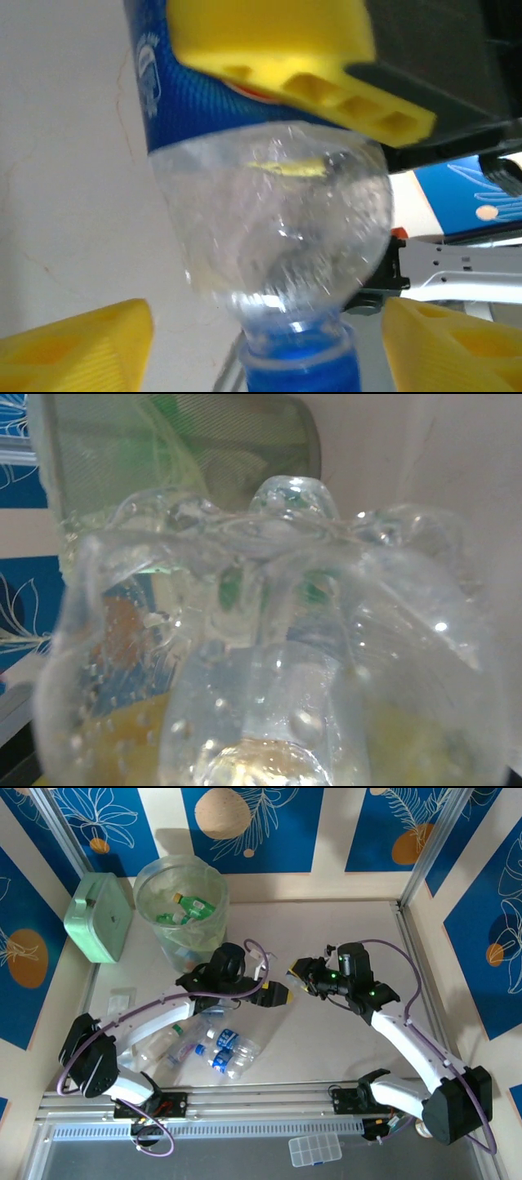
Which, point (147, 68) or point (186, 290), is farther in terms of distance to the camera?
point (186, 290)

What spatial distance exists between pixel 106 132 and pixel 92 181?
0.052m

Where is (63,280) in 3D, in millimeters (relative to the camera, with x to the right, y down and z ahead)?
(-151, 65, 244)

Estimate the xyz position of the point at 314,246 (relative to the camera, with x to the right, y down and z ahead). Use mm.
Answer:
(12, 12, 73)

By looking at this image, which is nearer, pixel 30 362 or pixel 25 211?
pixel 30 362

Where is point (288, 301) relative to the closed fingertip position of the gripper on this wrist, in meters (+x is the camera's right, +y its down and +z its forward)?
(0.005, -0.011, -0.021)

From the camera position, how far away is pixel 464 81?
6.3cm

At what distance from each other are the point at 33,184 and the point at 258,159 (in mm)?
251

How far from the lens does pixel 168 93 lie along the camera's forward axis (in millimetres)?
67

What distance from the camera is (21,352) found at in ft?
0.212

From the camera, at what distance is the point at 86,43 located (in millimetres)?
312

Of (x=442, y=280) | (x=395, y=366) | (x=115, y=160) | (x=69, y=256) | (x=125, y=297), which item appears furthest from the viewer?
(x=442, y=280)

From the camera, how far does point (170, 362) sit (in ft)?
0.947

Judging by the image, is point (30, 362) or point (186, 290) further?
point (186, 290)

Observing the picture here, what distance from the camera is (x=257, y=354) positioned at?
77 mm

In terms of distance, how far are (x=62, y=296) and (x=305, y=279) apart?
0.239 metres

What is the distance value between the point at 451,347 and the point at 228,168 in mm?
57

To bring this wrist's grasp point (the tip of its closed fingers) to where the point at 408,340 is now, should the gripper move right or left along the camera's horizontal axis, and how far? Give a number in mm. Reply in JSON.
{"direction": "right", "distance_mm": 34}

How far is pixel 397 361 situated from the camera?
0.278 feet

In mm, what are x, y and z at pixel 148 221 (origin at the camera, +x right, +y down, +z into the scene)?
(-110, 25, 310)

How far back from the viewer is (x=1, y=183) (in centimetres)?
23.1

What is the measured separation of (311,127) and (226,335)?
32.2 centimetres

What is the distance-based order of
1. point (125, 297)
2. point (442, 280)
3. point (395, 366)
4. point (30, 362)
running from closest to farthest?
point (30, 362)
point (395, 366)
point (125, 297)
point (442, 280)

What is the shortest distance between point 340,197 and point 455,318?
0.039m

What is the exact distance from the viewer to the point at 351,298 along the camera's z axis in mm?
362

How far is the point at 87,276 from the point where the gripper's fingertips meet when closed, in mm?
219

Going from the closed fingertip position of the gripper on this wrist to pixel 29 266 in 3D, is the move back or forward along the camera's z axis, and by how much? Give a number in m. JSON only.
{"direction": "forward", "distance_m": 0.136}
